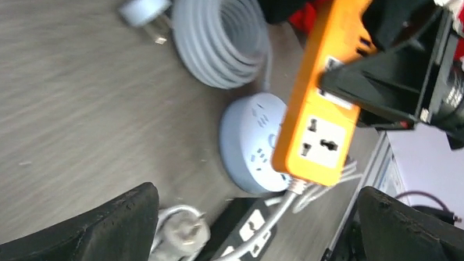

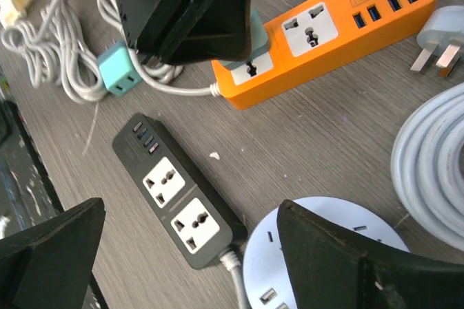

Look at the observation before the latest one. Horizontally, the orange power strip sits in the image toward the right.
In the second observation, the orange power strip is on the right.
